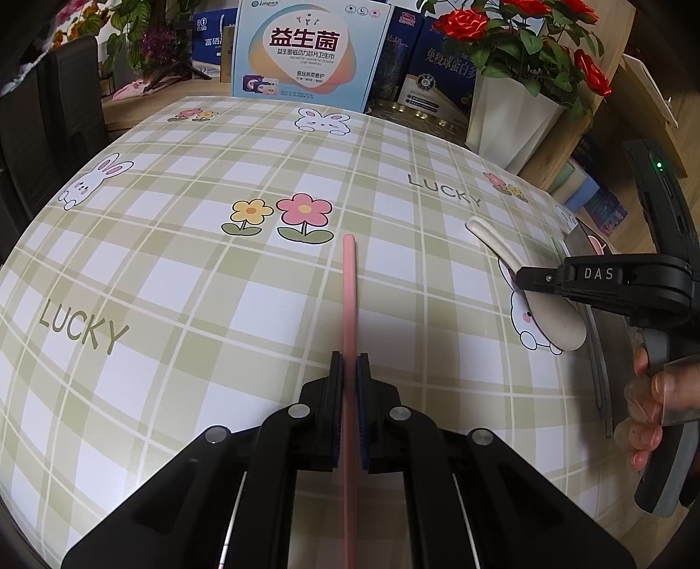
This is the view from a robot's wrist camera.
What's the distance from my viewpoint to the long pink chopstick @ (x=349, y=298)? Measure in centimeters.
About 15.4 cm
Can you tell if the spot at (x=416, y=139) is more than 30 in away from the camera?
No
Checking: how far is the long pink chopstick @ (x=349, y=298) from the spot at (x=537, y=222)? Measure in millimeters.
About 310 mm
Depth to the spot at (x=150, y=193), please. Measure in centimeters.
About 17.3 cm
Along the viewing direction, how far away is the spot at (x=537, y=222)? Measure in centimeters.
About 29.4 cm
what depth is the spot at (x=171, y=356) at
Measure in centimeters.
About 11.3 cm
